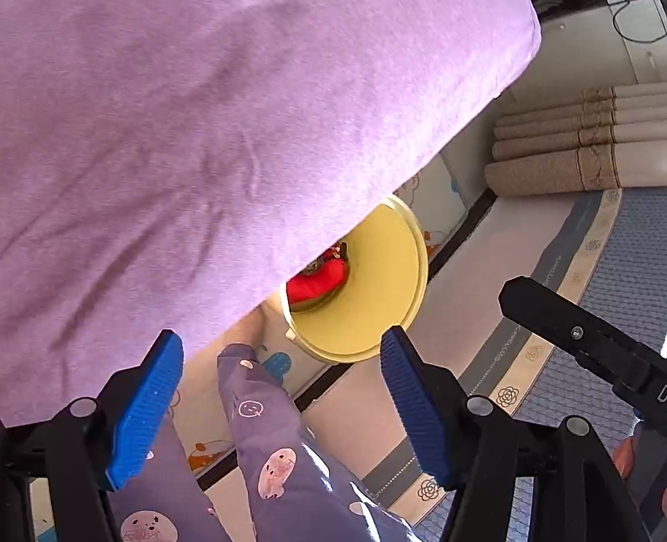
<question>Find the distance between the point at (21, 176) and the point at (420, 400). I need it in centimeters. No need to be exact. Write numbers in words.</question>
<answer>twenty-four centimetres</answer>
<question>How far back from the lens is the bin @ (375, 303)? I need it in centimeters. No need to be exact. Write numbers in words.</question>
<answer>seventy-two centimetres</answer>
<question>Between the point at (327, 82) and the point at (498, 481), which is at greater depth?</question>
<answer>the point at (327, 82)</answer>
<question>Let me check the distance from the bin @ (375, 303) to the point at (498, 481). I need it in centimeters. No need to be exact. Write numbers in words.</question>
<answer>sixty-six centimetres</answer>
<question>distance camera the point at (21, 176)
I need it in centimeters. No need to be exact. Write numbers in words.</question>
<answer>fifteen centimetres</answer>
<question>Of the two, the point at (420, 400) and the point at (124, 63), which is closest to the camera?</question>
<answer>the point at (420, 400)</answer>
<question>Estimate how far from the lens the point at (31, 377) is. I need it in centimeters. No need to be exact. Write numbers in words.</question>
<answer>seventeen centimetres</answer>
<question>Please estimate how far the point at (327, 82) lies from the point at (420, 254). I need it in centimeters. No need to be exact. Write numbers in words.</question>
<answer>forty-four centimetres</answer>
